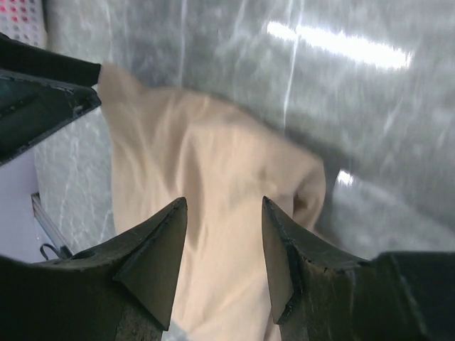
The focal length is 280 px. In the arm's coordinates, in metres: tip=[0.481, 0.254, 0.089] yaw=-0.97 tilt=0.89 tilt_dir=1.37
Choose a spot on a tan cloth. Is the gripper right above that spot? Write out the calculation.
Tan cloth: at (187, 143)
Going straight down, the gripper lands at: (261, 187)
Offset right in the image ≈ -0.074 m
Offset up in the image ≈ 0.018 m
Image right, in the arm's axes = (cos(yaw), sin(yaw)) = (cos(-0.97), sin(-0.97)) = (0.565, -0.825)
Image up, in the arm's axes = (-sin(yaw), cos(yaw)) = (0.825, 0.565)
Move = offset right × image right + offset up × image up = -0.074 × (0.565, -0.825) + 0.018 × (0.825, 0.565) = (-0.027, 0.071) m
New position = tip + move = (0.481, 0.254) + (-0.027, 0.071) = (0.454, 0.325) m
Distance to move = √((-0.027)² + 0.071²) = 0.076 m
Lined up (within 0.02 m)? 0.076 ≥ 0.02, so no
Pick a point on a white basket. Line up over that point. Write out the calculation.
White basket: at (21, 15)
Going straight down, the gripper lands at: (261, 187)
Offset right in the image ≈ -0.390 m
Offset up in the image ≈ 0.154 m
Image right, in the arm's axes = (cos(yaw), sin(yaw)) = (cos(-0.97), sin(-0.97)) = (0.565, -0.825)
Image up, in the arm's axes = (-sin(yaw), cos(yaw)) = (0.825, 0.565)
Move = offset right × image right + offset up × image up = -0.390 × (0.565, -0.825) + 0.154 × (0.825, 0.565) = (-0.093, 0.409) m
New position = tip + move = (0.481, 0.254) + (-0.093, 0.409) = (0.388, 0.663) m
Distance to move = √((-0.093)² + 0.409²) = 0.419 m
Lined up to begin with (within 0.02 m)? 0.419 ≥ 0.02, so no
